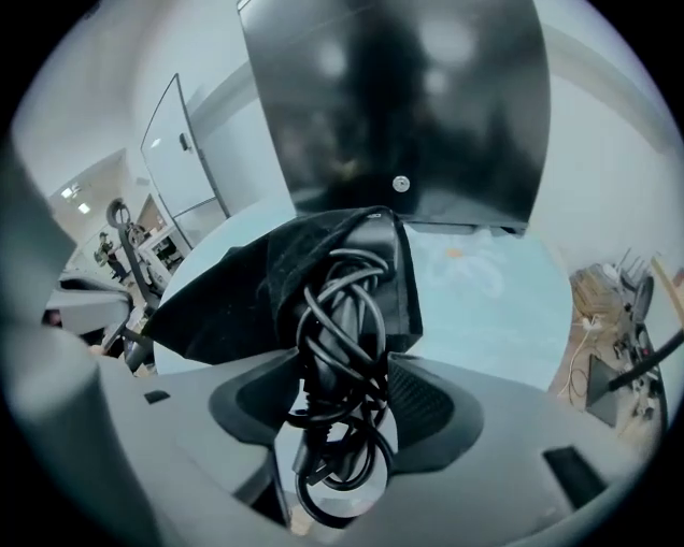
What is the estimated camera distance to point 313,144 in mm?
194

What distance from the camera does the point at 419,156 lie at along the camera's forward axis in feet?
0.52

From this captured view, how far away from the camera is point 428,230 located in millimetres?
225

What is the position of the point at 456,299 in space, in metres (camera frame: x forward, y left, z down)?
(0.140, -0.114, 0.026)

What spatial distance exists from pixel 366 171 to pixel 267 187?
3.592 ft

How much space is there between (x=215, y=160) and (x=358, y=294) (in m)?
1.64

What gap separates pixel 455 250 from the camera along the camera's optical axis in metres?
0.18

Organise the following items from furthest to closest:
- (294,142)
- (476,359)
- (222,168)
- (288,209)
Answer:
(222,168)
(288,209)
(294,142)
(476,359)

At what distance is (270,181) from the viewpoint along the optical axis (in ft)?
3.16

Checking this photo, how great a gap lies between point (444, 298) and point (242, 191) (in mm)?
1488

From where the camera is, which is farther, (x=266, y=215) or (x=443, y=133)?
(x=266, y=215)

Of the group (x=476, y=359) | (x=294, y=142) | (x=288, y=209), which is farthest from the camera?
(x=288, y=209)

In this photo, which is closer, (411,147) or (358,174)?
(411,147)

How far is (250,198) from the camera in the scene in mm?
1124

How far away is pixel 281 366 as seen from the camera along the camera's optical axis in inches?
2.84

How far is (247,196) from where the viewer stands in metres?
1.12

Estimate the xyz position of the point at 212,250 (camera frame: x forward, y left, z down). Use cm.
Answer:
(38.5, 36.8, -6.3)

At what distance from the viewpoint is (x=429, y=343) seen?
0.12 meters

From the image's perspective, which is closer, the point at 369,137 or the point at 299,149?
the point at 369,137

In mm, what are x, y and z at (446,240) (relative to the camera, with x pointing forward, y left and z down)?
(206, -151, -48)

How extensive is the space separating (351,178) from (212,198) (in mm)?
1126

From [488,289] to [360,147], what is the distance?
8.95 inches

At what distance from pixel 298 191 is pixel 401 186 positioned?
0.17 m
